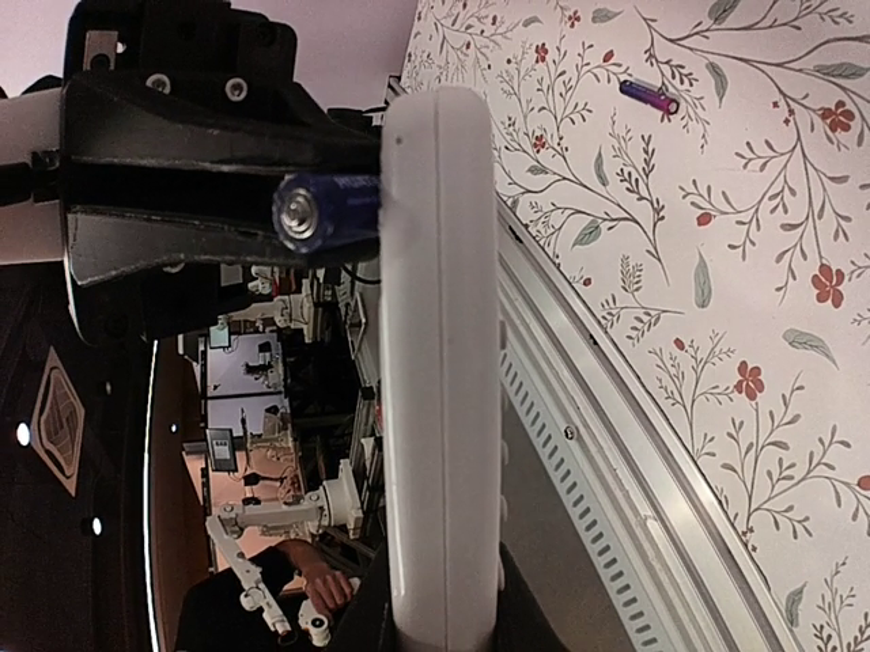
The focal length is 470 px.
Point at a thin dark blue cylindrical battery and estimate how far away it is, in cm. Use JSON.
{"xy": [321, 211], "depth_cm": 5.7}
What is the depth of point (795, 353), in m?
0.17
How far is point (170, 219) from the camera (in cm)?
7.2
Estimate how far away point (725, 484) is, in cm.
20.3
